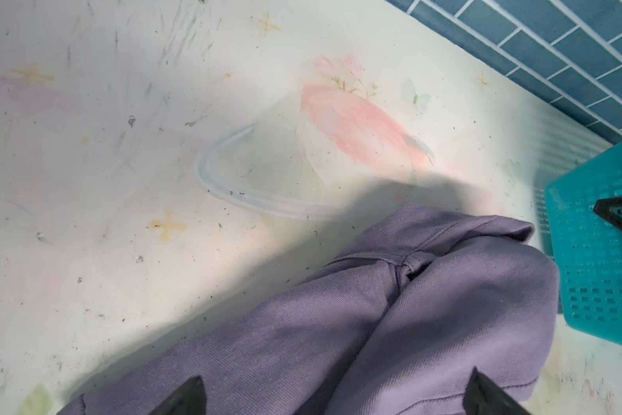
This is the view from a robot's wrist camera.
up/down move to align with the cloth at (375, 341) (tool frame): Down 65 mm.
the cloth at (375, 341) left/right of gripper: Right.
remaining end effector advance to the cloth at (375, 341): 66 mm.
